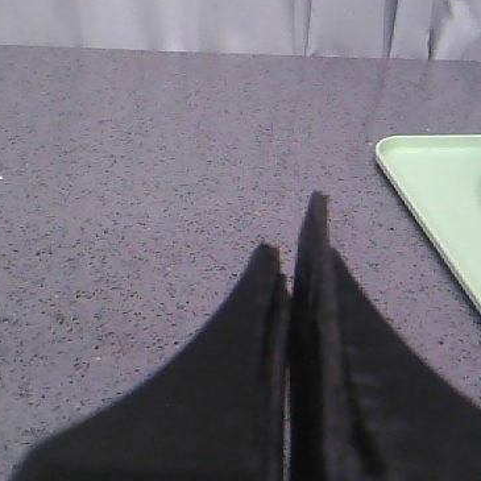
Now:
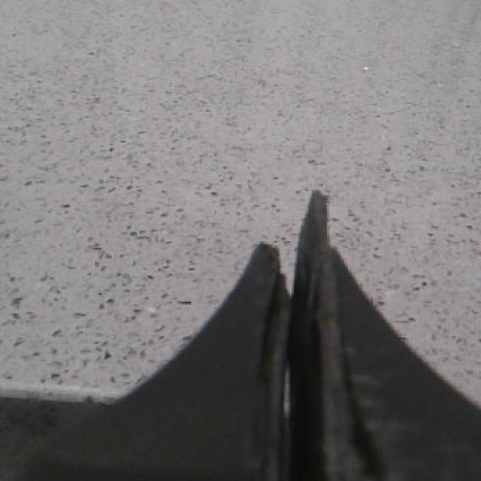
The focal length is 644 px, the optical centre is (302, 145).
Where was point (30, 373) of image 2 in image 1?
out of view
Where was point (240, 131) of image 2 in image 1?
[31, 403]
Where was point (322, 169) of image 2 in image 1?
hidden
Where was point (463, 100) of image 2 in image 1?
hidden
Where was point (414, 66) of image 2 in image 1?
[215, 255]
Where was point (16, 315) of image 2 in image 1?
out of view
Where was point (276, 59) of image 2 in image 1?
[75, 276]
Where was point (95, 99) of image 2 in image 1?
out of view
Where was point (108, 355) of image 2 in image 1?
out of view
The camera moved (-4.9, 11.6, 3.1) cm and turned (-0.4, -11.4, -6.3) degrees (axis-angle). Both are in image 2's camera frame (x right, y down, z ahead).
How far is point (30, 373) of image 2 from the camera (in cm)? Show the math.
In image 1: out of view, so can't triangulate
Depth ≈ 17.4 cm
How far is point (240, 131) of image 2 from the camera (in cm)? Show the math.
In image 1: (31, 403)
Lens distortion: small
Without the rotation = (31, 403) rotated by (0.4, 11.4, 6.3) degrees = (148, 359)
Shift in y = 359 - 131 = 228 px
Pixels from centre = 359 - 145 = 214 px
Depth = (focal length * move down - pixels from centre * move ahead) / shift = (644 * 11.6 - 214 * 3.1) / 228 = (7470.4 - 663.4) / 228 = 6807 / 228 = 29.9 cm
